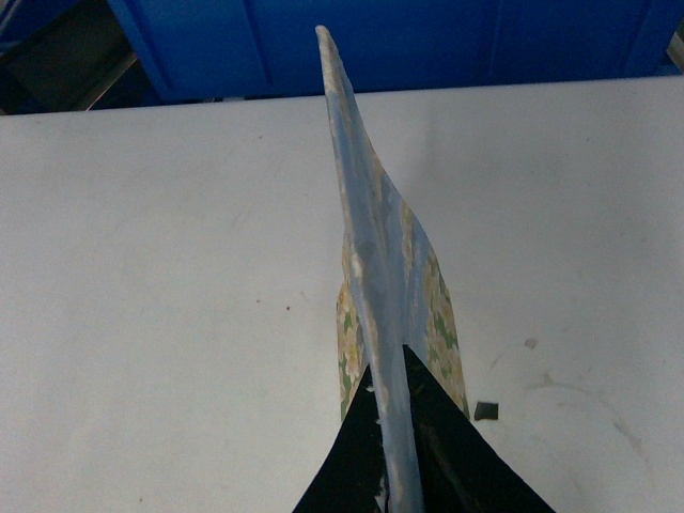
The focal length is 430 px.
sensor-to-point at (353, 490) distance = 6.1 centimeters.
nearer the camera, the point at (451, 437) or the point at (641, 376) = The point at (451, 437).
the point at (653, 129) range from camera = 27.7 centimeters.
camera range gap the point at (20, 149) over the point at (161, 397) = 12.8 centimeters.
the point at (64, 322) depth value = 27.8 centimeters.
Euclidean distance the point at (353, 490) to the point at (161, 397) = 21.4 centimeters.
